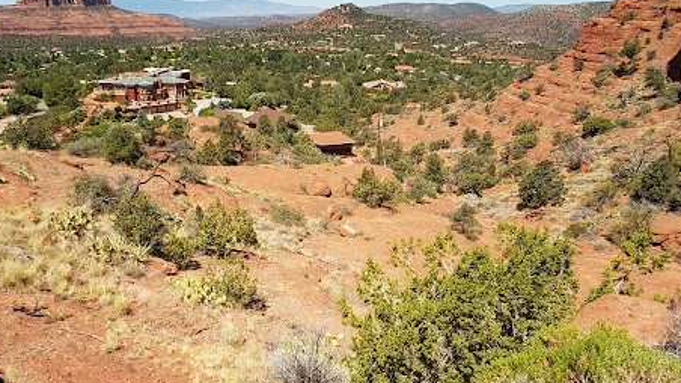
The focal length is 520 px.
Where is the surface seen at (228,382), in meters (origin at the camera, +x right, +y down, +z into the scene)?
(-1.56, 2.64, 6.96)

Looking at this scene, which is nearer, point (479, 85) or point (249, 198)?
point (249, 198)

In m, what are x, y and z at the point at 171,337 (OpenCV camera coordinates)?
(-2.71, 2.32, 7.96)

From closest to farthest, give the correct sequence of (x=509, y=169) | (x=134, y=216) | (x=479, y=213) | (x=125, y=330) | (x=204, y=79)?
(x=125, y=330) < (x=134, y=216) < (x=479, y=213) < (x=509, y=169) < (x=204, y=79)

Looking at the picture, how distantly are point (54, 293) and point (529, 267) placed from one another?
756 centimetres

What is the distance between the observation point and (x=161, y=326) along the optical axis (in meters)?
8.21

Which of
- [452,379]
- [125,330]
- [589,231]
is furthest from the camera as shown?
[589,231]

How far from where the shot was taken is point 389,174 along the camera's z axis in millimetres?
28469

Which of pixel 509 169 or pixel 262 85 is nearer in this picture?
pixel 509 169

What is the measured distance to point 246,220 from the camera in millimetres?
13933

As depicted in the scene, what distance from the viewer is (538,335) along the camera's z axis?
553cm

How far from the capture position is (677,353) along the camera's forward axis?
19.6 feet

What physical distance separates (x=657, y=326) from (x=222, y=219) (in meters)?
9.63

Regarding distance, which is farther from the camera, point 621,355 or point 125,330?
point 125,330

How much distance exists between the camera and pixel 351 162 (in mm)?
33424

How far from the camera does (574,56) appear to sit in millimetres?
44867

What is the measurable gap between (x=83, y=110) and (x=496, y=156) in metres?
39.8

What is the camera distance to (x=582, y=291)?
12.9m

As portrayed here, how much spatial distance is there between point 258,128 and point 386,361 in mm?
36043

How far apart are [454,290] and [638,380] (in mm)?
2929

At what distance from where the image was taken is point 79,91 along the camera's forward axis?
59.4 metres

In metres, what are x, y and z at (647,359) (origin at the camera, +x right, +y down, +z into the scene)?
(2.29, 1.27, 4.09)

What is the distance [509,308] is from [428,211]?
16.2 m
